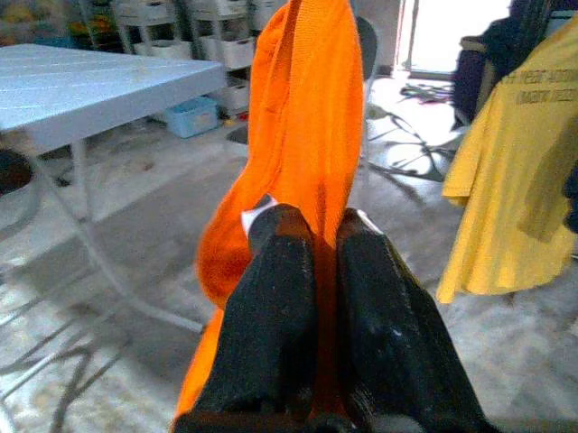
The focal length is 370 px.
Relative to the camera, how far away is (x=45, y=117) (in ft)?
1.607

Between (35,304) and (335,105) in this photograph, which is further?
(35,304)

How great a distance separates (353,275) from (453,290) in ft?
3.186

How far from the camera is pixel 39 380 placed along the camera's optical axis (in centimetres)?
93.1

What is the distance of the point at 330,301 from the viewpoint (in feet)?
0.244

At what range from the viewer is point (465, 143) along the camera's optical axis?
33.64 inches

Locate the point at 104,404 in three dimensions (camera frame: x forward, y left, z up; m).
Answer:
(0.872, 0.437, -0.455)

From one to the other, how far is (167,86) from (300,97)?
58.3cm

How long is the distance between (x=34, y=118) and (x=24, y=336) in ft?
2.752

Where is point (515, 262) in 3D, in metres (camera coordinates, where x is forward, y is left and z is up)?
(0.867, -0.541, -0.115)

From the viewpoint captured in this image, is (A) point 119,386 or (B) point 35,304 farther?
(B) point 35,304

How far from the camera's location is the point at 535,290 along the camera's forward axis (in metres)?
1.079

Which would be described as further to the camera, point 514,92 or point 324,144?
point 514,92

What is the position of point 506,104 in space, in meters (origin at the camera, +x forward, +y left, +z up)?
(0.775, -0.465, 0.234)

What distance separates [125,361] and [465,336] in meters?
0.896

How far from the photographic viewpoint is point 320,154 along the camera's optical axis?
0.294 feet

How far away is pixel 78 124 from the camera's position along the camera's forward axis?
51.9 centimetres

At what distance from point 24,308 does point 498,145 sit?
137.3 centimetres

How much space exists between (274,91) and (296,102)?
0.046m

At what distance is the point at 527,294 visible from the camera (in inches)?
42.07

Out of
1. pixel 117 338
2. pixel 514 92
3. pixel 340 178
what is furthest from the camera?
pixel 117 338

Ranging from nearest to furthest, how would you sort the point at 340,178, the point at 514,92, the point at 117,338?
the point at 340,178
the point at 514,92
the point at 117,338

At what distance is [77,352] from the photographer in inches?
38.93
